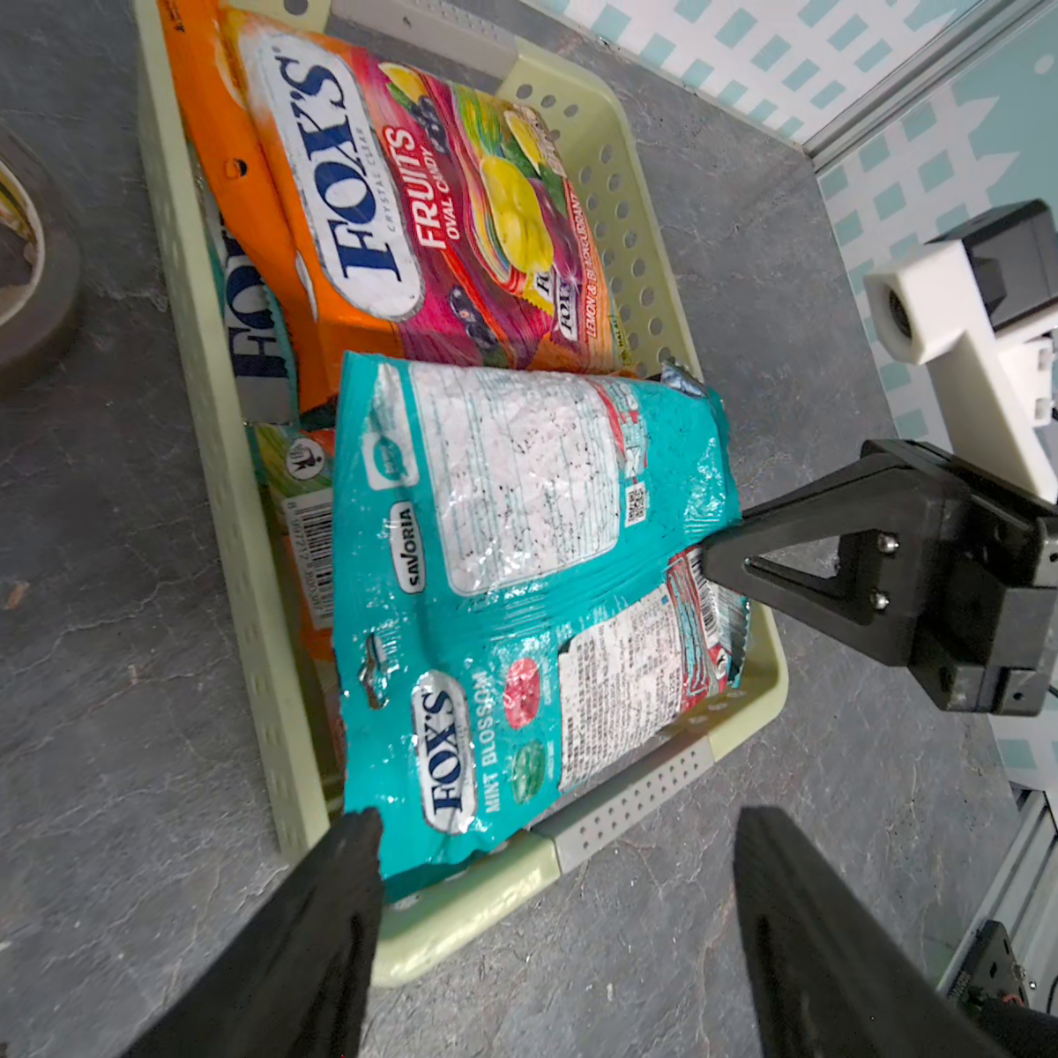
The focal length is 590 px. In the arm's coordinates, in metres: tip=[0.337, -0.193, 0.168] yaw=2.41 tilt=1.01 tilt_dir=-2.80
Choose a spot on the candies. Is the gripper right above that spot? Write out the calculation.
Candies: at (393, 212)
Where the gripper would land: (289, 800)
Error right in the image ≈ -0.015 m, ignoring height (the point only appears right of the landing spot because of the viewpoint)
Error up in the image ≈ 0.174 m
Image right, in the arm's axes = (cos(yaw), sin(yaw)) = (cos(2.41), sin(2.41)) = (-0.744, 0.668)
Image up, in the arm's axes = (-sin(yaw), cos(yaw)) = (-0.668, -0.744)
Move = error right × image right + error up × image up = -0.015 × (-0.744, 0.668) + 0.174 × (-0.668, -0.744) = (-0.105, -0.139) m
Goal = tip + move = (0.337, -0.193) + (-0.105, -0.139) = (0.232, -0.332) m
Length of the move = √((-0.105)² + (-0.139)²) = 0.174 m
Lined up (within 0.02 m)? 0.174 ≥ 0.02, so no
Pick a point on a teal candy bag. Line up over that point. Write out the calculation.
Teal candy bag: at (502, 643)
Where the gripper would land: (289, 800)
Error right in the image ≈ 0.023 m
Error up in the image ≈ 0.041 m
Image right, in the arm's axes = (cos(yaw), sin(yaw)) = (cos(2.41), sin(2.41)) = (-0.744, 0.668)
Image up, in the arm's axes = (-sin(yaw), cos(yaw)) = (-0.668, -0.744)
Move = error right × image right + error up × image up = 0.023 × (-0.744, 0.668) + 0.041 × (-0.668, -0.744) = (-0.044, -0.015) m
Goal = tip + move = (0.337, -0.193) + (-0.044, -0.015) = (0.293, -0.208) m
Length of the move = √((-0.044)² + (-0.015)²) = 0.046 m
Lined up already (within 0.02 m)? 0.046 ≥ 0.02, so no
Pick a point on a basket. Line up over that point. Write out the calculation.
Basket: at (210, 386)
Where the gripper would land: (289, 800)
Error right in the image ≈ -0.056 m
Error up in the image ≈ 0.099 m
Image right, in the arm's axes = (cos(yaw), sin(yaw)) = (cos(2.41), sin(2.41)) = (-0.744, 0.668)
Image up, in the arm's axes = (-sin(yaw), cos(yaw)) = (-0.668, -0.744)
Move = error right × image right + error up × image up = -0.056 × (-0.744, 0.668) + 0.099 × (-0.668, -0.744) = (-0.024, -0.111) m
Goal = tip + move = (0.337, -0.193) + (-0.024, -0.111) = (0.313, -0.304) m
Length of the move = √((-0.024)² + (-0.111)²) = 0.114 m
Lined up already (within 0.02 m)? 0.114 ≥ 0.02, so no
